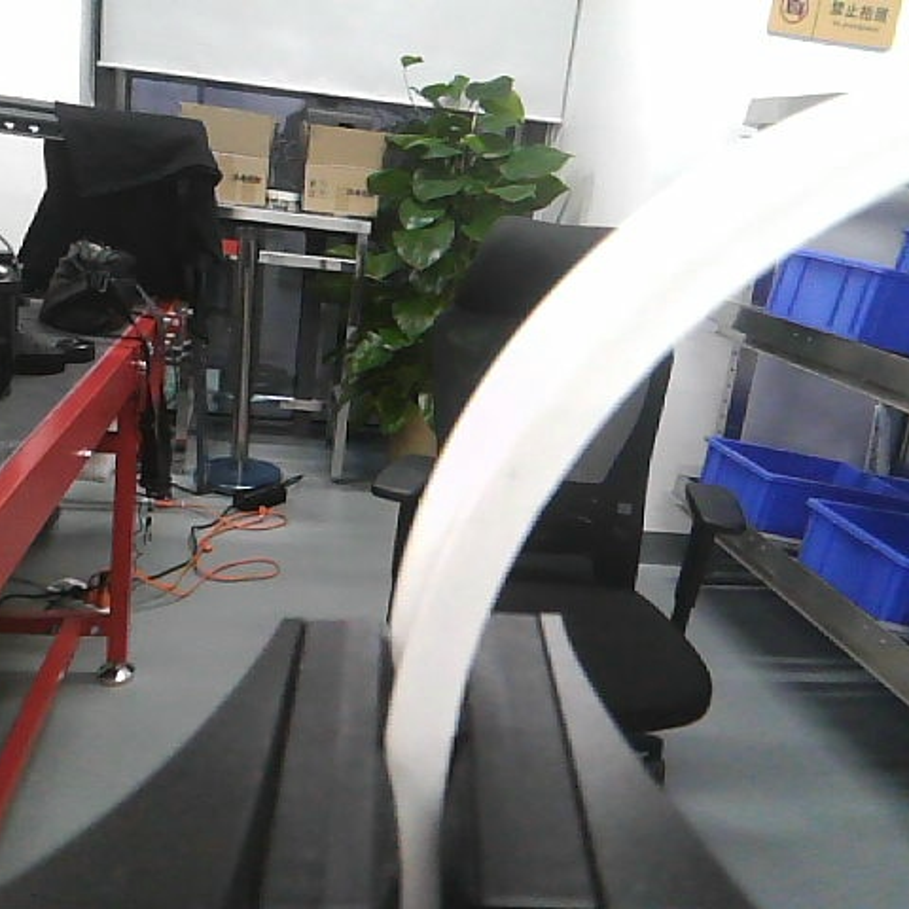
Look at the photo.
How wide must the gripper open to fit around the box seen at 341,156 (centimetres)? 24.5 cm
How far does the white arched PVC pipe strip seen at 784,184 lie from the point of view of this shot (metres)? 0.080 m
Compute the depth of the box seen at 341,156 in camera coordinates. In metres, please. 3.669 m
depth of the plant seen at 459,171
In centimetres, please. 358.7 cm
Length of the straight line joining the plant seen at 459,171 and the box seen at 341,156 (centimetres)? 46.9 cm
